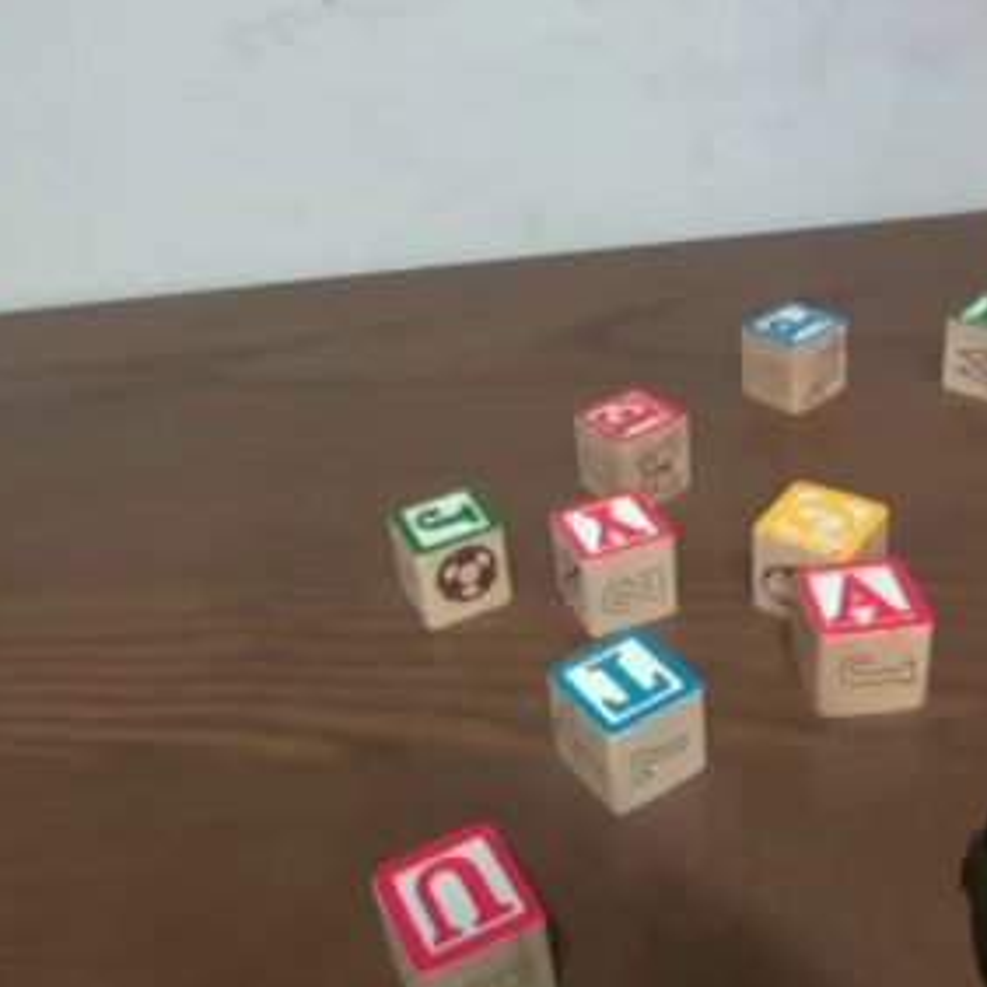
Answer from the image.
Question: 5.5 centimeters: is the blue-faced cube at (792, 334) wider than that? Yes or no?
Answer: No

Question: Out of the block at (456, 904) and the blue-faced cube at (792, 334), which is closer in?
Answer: block

